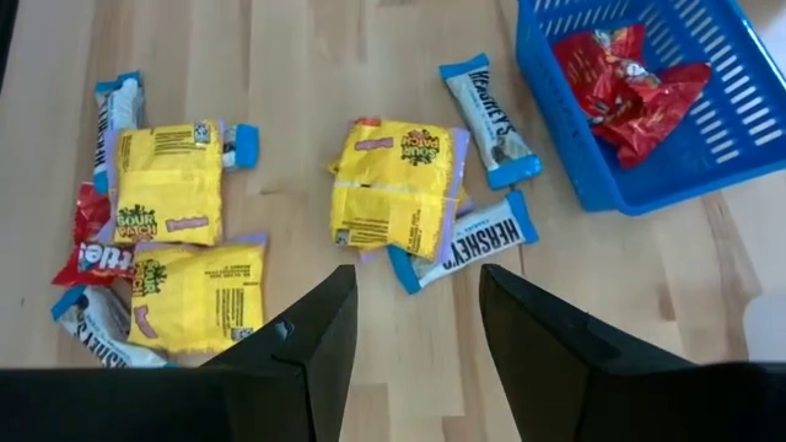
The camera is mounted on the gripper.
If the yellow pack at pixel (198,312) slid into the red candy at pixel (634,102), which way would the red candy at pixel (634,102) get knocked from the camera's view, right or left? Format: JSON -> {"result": "right"}
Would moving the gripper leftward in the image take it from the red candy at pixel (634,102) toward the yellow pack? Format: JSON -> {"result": "yes"}
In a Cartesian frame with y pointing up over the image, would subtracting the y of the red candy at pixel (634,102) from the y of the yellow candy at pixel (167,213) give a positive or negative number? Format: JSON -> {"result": "negative"}
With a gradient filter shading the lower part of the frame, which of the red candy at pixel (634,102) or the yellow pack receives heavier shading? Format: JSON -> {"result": "the yellow pack"}
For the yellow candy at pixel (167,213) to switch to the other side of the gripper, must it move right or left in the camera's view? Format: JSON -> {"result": "right"}
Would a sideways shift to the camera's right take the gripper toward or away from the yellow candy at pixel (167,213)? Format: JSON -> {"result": "away from"}
